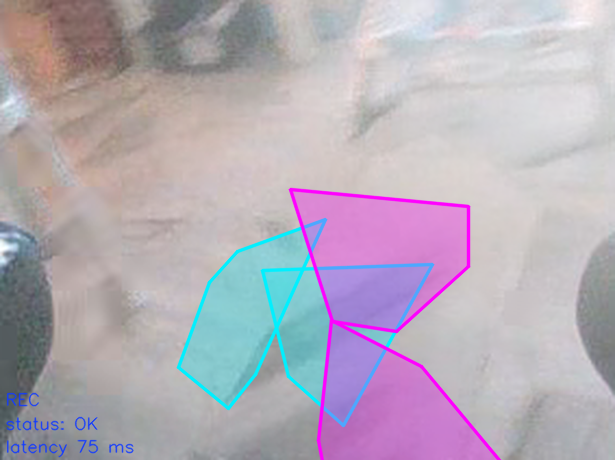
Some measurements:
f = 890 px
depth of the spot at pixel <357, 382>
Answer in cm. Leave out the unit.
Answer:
115.4
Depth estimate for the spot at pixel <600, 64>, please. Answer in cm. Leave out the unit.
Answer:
133.5
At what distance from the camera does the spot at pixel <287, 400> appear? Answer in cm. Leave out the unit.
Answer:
115.5
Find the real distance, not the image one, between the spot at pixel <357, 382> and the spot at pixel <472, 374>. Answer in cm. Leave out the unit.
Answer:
14.6
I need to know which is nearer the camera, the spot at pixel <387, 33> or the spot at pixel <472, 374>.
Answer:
spot at pixel <472, 374>
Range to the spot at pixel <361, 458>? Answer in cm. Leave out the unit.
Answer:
106.0
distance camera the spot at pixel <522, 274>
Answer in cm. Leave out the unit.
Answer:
123.7
